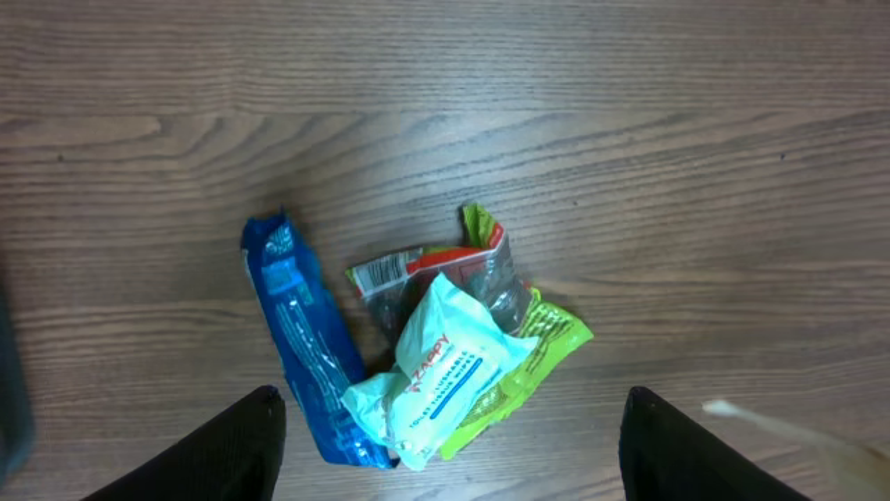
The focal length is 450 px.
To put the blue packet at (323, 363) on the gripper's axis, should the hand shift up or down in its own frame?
down
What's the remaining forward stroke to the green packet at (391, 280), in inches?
7.4
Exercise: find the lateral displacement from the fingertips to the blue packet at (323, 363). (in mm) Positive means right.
-79
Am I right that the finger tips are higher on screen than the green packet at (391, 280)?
No.
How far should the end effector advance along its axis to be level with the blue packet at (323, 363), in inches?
6.3
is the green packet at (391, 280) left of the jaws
Yes.
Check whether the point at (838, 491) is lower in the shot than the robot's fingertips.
Yes.
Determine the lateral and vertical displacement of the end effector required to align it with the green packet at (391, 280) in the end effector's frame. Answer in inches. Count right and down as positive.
(-1.4, 3.0)
